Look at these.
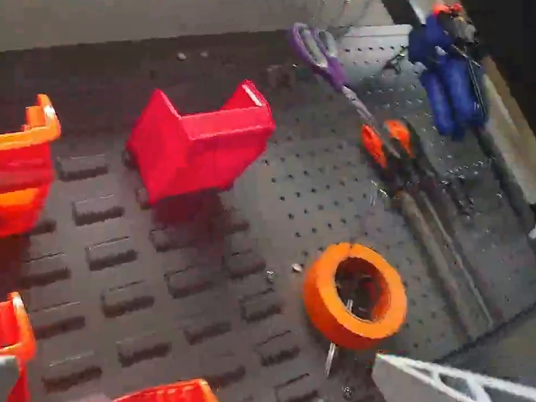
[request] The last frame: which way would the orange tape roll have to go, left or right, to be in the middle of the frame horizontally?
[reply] left
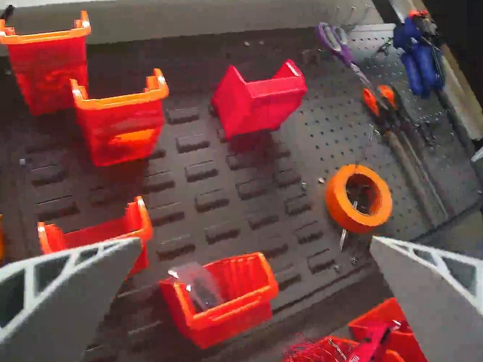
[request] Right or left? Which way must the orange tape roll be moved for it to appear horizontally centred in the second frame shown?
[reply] left
